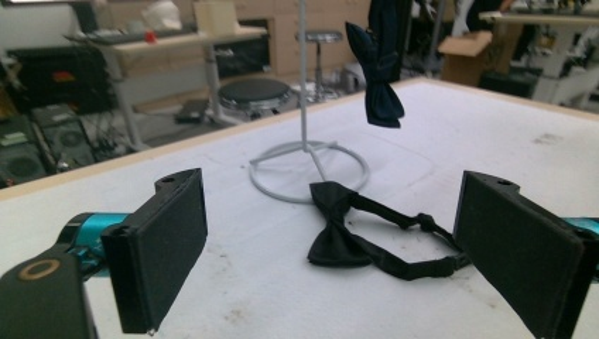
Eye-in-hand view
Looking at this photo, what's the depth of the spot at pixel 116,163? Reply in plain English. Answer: Close to 16.6 in.
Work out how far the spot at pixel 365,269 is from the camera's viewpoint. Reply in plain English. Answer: 9.3 in or so.
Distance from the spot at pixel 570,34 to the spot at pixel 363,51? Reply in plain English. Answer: The distance is about 77.5 in.
